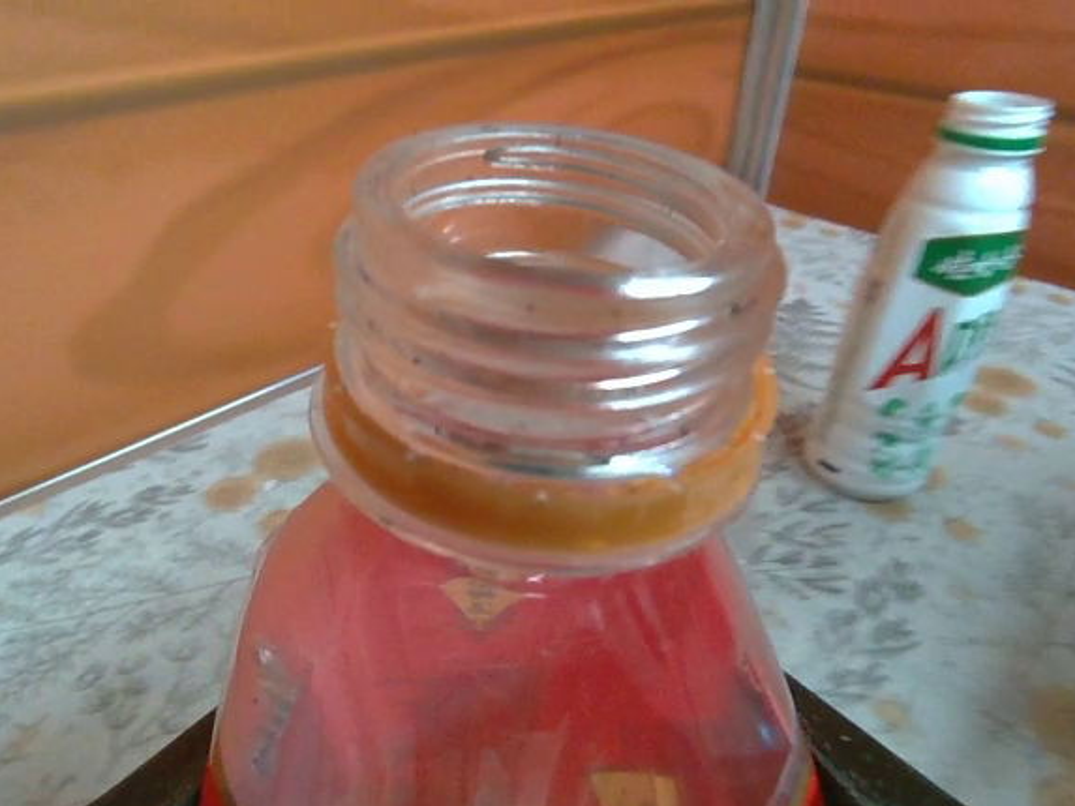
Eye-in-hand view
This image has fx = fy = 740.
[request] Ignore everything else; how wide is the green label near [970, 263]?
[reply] 26 millimetres
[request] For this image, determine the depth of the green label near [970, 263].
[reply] 319 millimetres
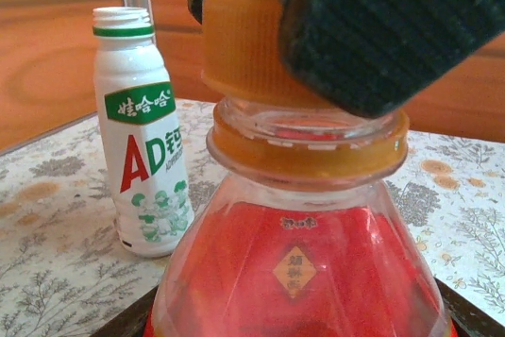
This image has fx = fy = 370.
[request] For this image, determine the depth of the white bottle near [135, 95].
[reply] 259 millimetres
